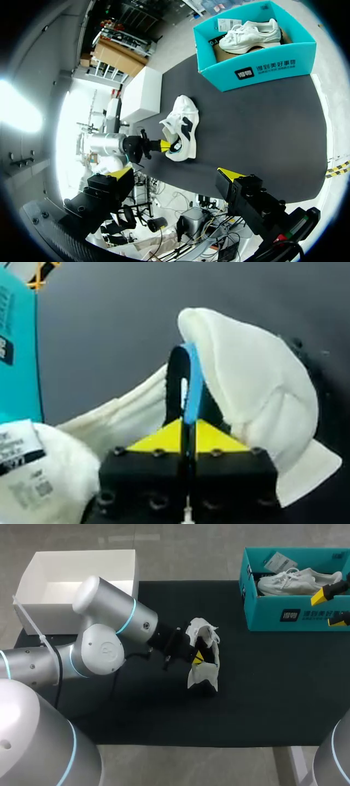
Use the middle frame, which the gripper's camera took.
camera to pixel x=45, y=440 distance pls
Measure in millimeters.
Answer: approx. 125 millimeters
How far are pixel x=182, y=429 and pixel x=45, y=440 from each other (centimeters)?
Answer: approx. 6.6 centimeters
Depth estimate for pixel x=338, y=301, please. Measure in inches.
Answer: approx. 7.4 inches
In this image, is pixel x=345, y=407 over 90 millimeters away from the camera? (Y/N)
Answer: Y
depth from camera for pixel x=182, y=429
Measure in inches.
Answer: approx. 4.4 inches
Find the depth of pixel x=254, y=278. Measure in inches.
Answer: approx. 9.6 inches
